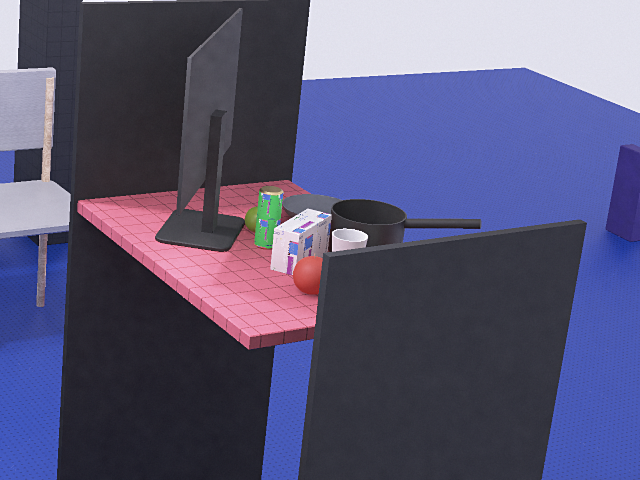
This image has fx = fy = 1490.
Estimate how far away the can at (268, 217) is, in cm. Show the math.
Actual size ≈ 14.1 cm
Edge pixels: (265, 249), (271, 186)
Size in the image = √((271 − 265)² + (249 − 186)²) = 63 px
Depth = focal length × actual size / size in the image = 1490 × 14.1 / 63 = 333.5 cm
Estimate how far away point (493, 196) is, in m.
6.902
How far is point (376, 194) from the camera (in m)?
6.750
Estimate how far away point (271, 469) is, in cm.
428.3
